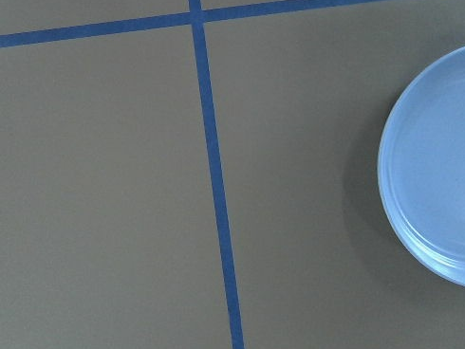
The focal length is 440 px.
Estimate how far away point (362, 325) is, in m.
0.37
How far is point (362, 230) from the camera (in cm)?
37.2
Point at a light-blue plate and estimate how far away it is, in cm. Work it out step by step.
Pixel: (432, 154)
Edges: (431, 64), (431, 269)
Span in pixels = 269 - 64 = 205 px
Real span: about 16.0 cm
Depth = focal length * real span / span in pixels = 440 * 16.0 / 205 = 34.3 cm
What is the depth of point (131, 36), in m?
0.36
